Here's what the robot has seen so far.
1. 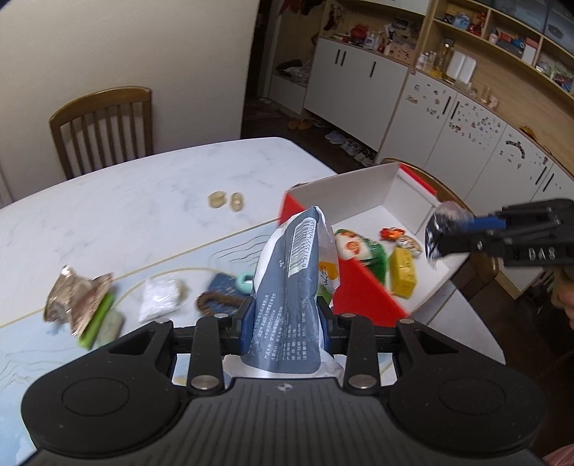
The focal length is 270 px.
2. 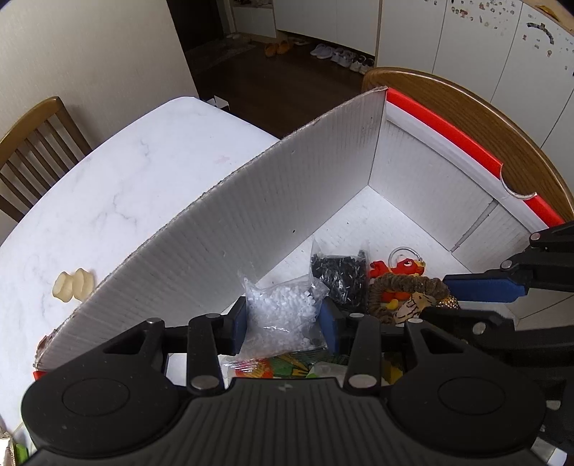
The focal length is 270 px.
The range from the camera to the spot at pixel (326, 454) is 3.6 cm.
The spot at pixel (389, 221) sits 22.5 cm from the camera.
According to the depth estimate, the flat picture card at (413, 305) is 16.6 cm from the camera.
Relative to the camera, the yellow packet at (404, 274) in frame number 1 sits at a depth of 37.5 cm.
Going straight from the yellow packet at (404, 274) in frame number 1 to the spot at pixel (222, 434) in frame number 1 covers 38.5 cm.
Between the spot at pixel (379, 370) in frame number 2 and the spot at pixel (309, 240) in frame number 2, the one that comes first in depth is the spot at pixel (379, 370) in frame number 2.
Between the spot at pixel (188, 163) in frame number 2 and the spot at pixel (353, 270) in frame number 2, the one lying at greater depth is the spot at pixel (188, 163) in frame number 2.
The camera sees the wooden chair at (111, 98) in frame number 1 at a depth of 79.1 cm.
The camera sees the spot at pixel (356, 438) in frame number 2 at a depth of 3.9 cm.
